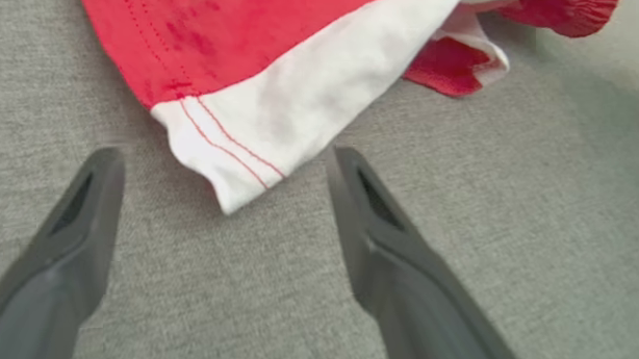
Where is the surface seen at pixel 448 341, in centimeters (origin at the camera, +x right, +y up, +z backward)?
(1.6, -2.1, -7.1)

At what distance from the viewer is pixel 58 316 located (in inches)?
2.72

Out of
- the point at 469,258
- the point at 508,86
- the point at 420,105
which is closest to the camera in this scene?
the point at 469,258

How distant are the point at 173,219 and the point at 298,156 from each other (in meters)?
0.04

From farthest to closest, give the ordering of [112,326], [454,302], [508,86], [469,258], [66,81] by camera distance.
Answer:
[508,86], [469,258], [66,81], [112,326], [454,302]

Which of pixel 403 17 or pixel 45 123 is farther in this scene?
pixel 403 17

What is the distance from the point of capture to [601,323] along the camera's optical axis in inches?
7.98

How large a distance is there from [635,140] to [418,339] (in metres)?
0.27

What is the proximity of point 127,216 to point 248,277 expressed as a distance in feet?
0.12

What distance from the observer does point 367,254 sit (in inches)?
3.30

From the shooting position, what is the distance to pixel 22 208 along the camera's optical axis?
0.374 ft

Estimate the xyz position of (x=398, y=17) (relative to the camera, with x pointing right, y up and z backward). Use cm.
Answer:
(2.3, 4.7, -14.8)

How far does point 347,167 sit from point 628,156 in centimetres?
23.4

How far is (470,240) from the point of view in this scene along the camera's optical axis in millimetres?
190

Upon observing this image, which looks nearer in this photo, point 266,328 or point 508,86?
point 266,328

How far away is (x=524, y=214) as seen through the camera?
0.21 m

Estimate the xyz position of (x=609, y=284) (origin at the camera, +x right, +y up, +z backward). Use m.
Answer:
(0.110, -0.040, -0.217)

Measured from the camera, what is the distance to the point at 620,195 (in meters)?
0.26

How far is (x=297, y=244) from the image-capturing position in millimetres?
151

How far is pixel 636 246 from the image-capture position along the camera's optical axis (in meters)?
0.24

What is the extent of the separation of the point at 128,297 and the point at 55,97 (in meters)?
0.06

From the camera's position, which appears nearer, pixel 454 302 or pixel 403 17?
pixel 454 302
